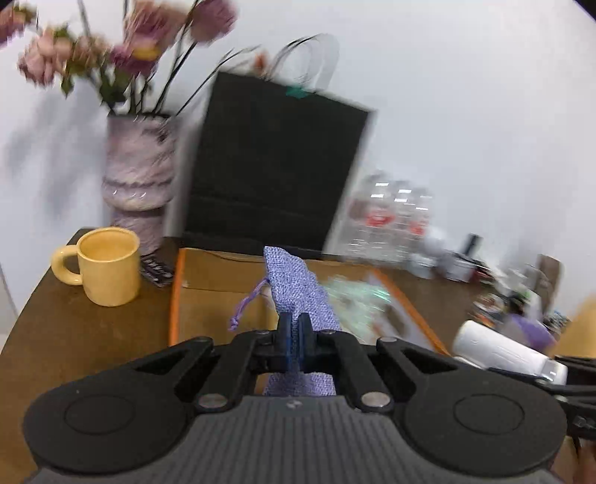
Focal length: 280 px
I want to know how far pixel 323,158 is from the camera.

41.7 cm.

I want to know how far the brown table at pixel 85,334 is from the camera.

26.3 cm.

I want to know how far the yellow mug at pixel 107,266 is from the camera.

28.8 cm.

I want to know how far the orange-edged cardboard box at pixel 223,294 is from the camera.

41.4 cm.

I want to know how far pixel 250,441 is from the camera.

4.6 cm.

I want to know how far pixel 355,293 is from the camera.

42.3 cm.

